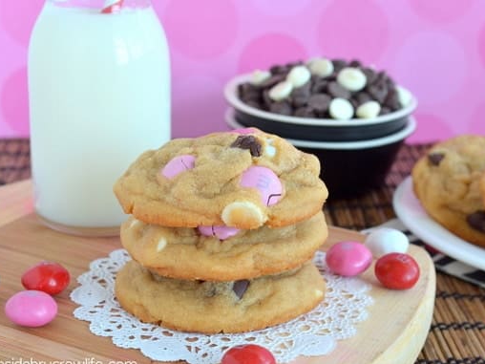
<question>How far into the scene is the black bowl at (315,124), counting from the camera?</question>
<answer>About 56.2 cm.</answer>
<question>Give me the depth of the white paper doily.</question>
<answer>About 41.2 cm.</answer>
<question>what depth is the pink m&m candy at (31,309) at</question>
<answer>About 41.3 cm.</answer>
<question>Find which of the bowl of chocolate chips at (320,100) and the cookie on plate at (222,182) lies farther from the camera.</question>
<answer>The bowl of chocolate chips.</answer>
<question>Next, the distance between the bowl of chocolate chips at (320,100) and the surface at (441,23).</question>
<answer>About 13.9 cm.</answer>
